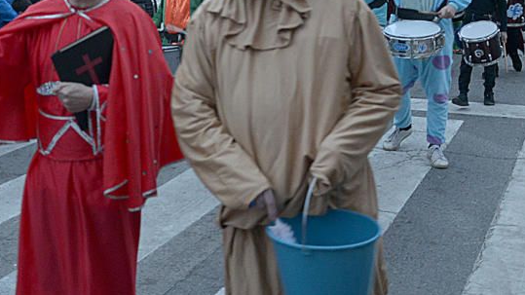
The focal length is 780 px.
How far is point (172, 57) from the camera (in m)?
7.646
